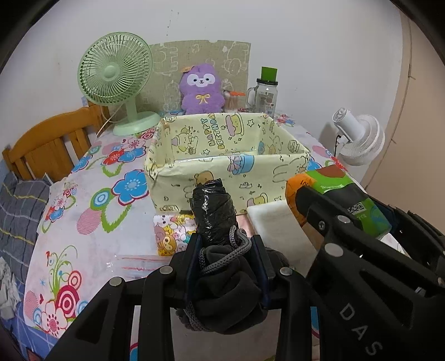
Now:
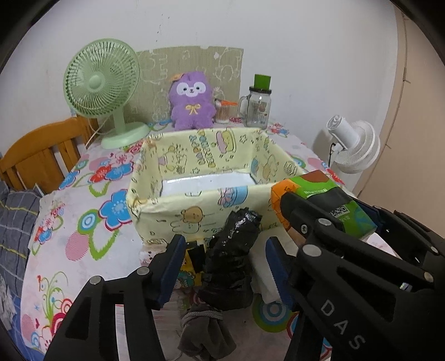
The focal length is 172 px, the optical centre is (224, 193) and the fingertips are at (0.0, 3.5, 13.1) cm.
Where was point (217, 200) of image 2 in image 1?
[227, 166]
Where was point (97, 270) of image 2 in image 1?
[108, 242]
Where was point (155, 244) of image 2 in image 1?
[167, 211]
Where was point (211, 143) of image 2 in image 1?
[221, 126]
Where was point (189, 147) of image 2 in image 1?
[200, 129]
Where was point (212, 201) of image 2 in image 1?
[222, 166]
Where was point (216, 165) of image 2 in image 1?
[225, 147]
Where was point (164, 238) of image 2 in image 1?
[177, 205]
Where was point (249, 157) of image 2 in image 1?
[256, 140]
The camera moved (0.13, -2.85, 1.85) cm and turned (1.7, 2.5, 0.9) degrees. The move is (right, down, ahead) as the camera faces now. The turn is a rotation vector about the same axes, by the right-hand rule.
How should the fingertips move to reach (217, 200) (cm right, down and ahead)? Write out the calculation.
Same point in image 1: (227, 166)
Lens distortion: small
With the camera's turn undone = (227, 166) rotated by (-1.7, -2.5, -0.9) degrees = (219, 171)
Parallax in y = 171 - 200 = -29 px
Pixels from centre = 171 - 193 = -22 px
Depth = (focal length * move down - pixels from centre * move ahead) / parallax = (172 * (-2.85) - (-22) * 1.85) / (-29) = (-490.2 - (-40.7)) / (-29) = -449.5 / (-29) = 15.5 cm
Right of the camera = (x - centre x) * depth / focal length = (217 - 224) * 15.5 / 172 = -0.6 cm
Down from the camera = (y - centre y) * depth / focal length = (200 - 193) * 15.5 / 172 = 0.6 cm
Offset = (right, down, depth) - fingertips = (-0.6, 0.6, 15.5) - (0.0, 3.5, 13.1) = (-0.6, -2.9, 2.4) cm
Would the fingertips close on that exact spot? no
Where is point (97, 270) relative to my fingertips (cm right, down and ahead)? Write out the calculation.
Same point in image 1: (108, 242)
Lens distortion: too large to triangulate
Depth by eye: about 16.9 cm
Right of the camera: about -17.4 cm
Down from the camera: about 10.5 cm
Offset = (right, down, depth) - fingertips = (-17.4, 10.5, 16.9) - (0.0, 3.5, 13.1) = (-17.4, 7.0, 3.8) cm
Would the fingertips close on that exact spot? no
